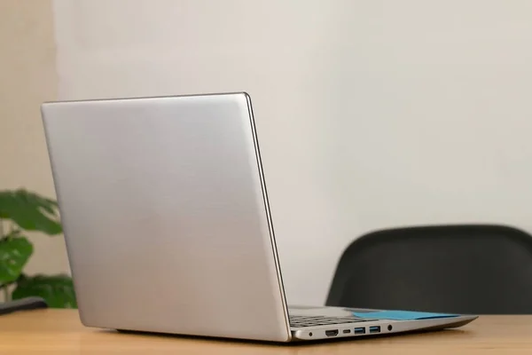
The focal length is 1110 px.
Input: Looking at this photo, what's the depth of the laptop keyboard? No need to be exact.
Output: around 1.0 metres
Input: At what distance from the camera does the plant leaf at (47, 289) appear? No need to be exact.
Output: around 1.7 metres
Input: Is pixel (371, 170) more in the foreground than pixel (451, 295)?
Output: no
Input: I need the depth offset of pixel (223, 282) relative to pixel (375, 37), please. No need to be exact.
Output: around -0.9 metres
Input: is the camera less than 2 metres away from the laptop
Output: yes
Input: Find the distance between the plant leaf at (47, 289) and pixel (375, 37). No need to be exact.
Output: around 0.7 metres
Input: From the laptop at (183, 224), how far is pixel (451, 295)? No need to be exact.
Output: around 0.6 metres
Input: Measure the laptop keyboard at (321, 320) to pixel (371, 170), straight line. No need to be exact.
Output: around 0.8 metres
